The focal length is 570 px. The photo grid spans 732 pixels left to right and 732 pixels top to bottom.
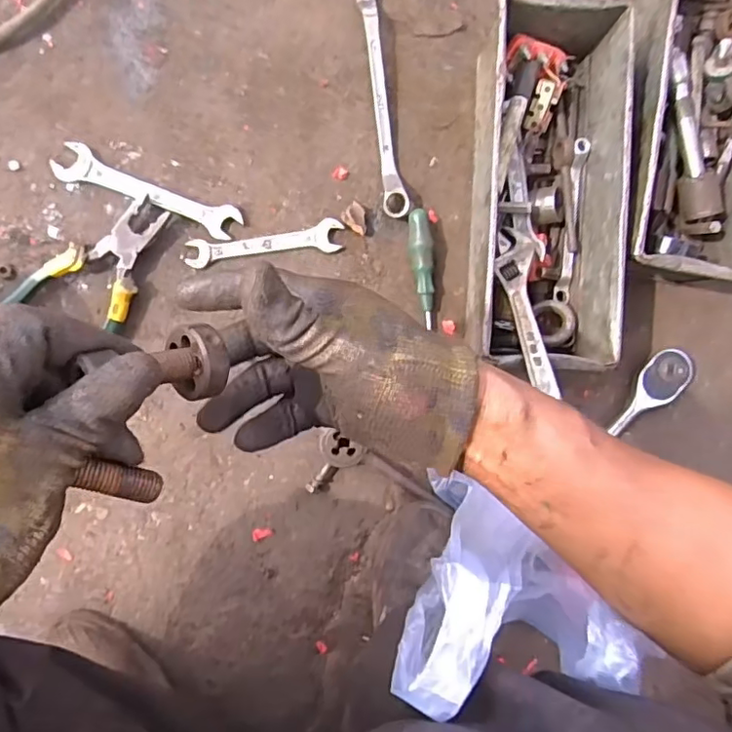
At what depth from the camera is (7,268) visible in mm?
521

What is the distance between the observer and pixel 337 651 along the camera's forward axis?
22.61 inches

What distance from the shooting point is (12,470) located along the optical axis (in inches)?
7.94

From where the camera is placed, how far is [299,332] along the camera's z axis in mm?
255

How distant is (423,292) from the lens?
1.832 feet

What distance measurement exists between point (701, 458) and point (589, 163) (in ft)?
1.065

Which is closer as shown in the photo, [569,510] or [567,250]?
[569,510]

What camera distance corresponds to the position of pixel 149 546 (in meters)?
0.549

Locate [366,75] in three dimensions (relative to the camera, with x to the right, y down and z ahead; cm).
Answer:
(0.1, -28.3, 55.1)

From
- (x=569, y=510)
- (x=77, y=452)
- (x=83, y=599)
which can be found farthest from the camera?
(x=83, y=599)

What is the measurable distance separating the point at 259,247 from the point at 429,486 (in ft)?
0.949

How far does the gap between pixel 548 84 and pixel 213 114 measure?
31.4 cm

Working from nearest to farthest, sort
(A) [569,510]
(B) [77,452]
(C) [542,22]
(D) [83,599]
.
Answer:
(B) [77,452] < (A) [569,510] < (C) [542,22] < (D) [83,599]

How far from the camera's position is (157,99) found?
20.95 inches

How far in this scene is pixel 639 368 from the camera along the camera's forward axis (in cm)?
58.0

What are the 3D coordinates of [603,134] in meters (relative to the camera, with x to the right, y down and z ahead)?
(0.216, -0.210, 0.517)

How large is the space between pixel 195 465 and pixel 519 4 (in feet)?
1.639

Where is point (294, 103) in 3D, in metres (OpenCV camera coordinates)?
(-0.069, -0.254, 0.547)

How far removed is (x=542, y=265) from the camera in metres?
0.536

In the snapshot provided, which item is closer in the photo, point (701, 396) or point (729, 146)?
point (729, 146)

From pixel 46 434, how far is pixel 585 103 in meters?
0.549

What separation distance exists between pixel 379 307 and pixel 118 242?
345 millimetres
